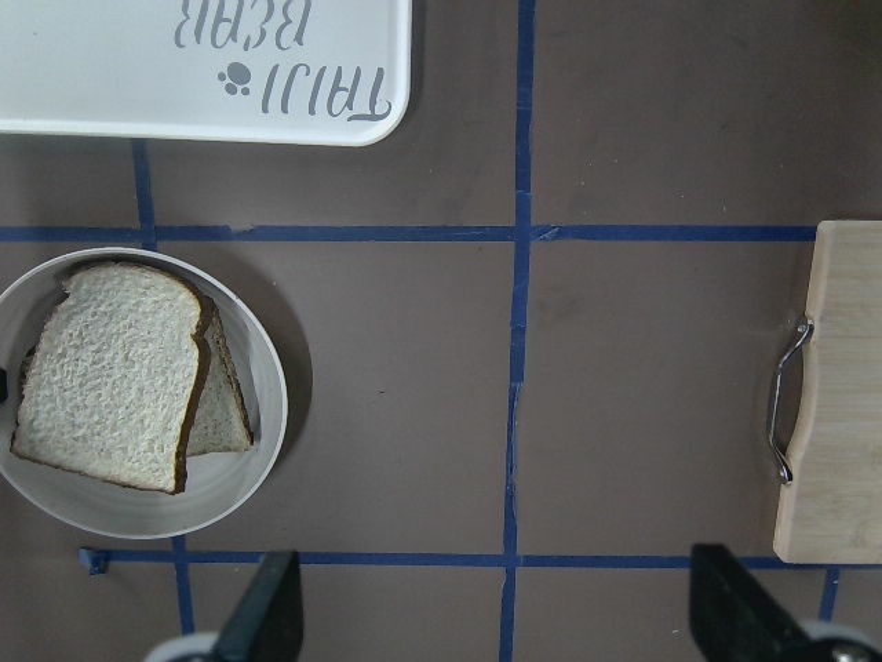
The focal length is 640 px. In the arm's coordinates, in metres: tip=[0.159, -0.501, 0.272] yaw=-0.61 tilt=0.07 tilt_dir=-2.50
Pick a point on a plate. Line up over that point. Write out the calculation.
Plate: pixel (222, 479)
Going straight down, the gripper lands at: (470, 345)
Error right in the image: about -0.176 m
Error up in the image: about -0.092 m
Image right, in the arm's axes = (cos(yaw), sin(yaw)) = (cos(-0.61), sin(-0.61)) = (0.820, -0.573)
Image up, in the arm's axes = (-sin(yaw), cos(yaw)) = (0.573, 0.820)
Move = error right * image right + error up * image up = -0.176 * (0.820, -0.573) + (-0.092) * (0.573, 0.820) = (-0.197, 0.025) m
Goal = tip + move = (0.159, -0.501) + (-0.197, 0.025) = (-0.038, -0.476) m
Distance to move = sqrt((-0.197)^2 + 0.025^2) = 0.199 m
Lined up before moving (within 0.02 m)? 0.199 >= 0.02, so no
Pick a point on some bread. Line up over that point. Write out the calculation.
Bread: pixel (117, 371)
Going straight down, the gripper lands at: (470, 345)
Error right in the image: about -0.225 m
Error up in the image: about -0.006 m
Image right, in the arm's axes = (cos(yaw), sin(yaw)) = (cos(-0.61), sin(-0.61)) = (0.820, -0.573)
Image up, in the arm's axes = (-sin(yaw), cos(yaw)) = (0.573, 0.820)
Move = error right * image right + error up * image up = -0.225 * (0.820, -0.573) + (-0.006) * (0.573, 0.820) = (-0.188, 0.124) m
Goal = tip + move = (0.159, -0.501) + (-0.188, 0.124) = (-0.029, -0.377) m
Distance to move = sqrt((-0.188)^2 + 0.124^2) = 0.225 m
Lined up before moving (within 0.02 m)? 0.225 >= 0.02, so no
